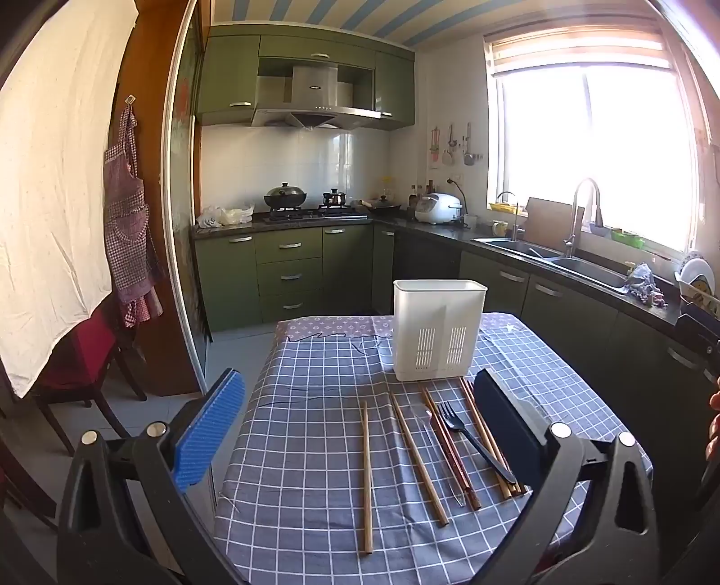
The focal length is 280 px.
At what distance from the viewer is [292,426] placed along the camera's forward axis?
34.7cm

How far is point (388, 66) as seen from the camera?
172.5cm

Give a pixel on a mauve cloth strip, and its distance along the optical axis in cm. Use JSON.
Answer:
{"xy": [333, 324], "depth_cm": 63.3}

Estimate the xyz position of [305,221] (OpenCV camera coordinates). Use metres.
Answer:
(-0.350, -0.497, 1.805)

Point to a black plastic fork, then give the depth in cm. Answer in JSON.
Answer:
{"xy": [473, 439], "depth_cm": 31.3}

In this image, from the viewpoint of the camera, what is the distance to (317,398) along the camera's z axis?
405 mm

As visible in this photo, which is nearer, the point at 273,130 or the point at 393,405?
the point at 393,405

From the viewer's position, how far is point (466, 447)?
305 mm

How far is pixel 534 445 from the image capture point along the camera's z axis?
60mm

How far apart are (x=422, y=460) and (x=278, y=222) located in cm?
174.4

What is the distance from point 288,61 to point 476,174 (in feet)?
5.353

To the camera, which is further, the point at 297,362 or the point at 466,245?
the point at 466,245

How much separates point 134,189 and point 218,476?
1.233m

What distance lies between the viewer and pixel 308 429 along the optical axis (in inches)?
13.47

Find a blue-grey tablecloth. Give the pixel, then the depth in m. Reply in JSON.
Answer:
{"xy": [311, 432], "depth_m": 0.339}

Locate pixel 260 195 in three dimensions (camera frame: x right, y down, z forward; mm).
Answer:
(-797, -817, 2071)

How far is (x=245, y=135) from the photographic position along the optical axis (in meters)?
1.839

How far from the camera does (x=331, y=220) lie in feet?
6.104

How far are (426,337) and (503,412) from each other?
33.3 centimetres

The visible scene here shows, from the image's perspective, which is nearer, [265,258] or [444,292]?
[444,292]
